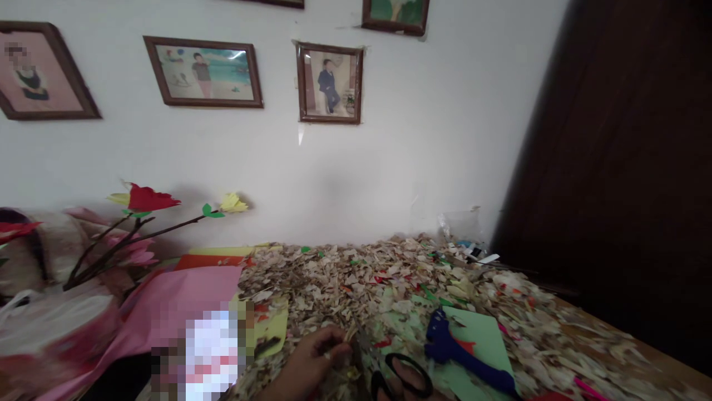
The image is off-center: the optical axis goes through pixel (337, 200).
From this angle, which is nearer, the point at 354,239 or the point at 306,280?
the point at 306,280

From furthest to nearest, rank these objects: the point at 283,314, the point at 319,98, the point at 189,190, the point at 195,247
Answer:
the point at 195,247 > the point at 189,190 > the point at 319,98 > the point at 283,314

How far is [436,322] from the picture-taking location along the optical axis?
324 millimetres

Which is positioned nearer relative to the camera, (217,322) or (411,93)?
(217,322)

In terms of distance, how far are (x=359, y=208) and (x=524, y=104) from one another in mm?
628

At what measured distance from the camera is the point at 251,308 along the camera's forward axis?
314mm

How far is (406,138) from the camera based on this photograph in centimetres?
49.4

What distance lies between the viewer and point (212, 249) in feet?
1.717

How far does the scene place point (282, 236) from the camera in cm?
54.8

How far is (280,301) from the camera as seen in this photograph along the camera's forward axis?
0.391 m

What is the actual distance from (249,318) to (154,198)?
1.116 ft

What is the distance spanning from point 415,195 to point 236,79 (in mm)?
604

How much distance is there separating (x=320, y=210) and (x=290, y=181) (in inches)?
5.74

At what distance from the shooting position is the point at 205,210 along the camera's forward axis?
431 mm

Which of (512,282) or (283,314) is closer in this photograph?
(283,314)

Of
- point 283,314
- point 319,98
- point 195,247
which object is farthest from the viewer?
point 195,247

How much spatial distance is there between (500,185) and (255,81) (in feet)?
2.701

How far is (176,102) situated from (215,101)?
76mm

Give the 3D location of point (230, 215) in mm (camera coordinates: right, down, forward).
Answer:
(-306, 58, 506)

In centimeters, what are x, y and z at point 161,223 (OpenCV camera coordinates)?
(-46.4, 8.2, 46.4)

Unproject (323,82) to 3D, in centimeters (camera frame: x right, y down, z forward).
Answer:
(-3.4, -36.3, 41.2)

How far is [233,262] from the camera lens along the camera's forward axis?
49.2 centimetres

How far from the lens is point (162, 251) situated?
49.8cm
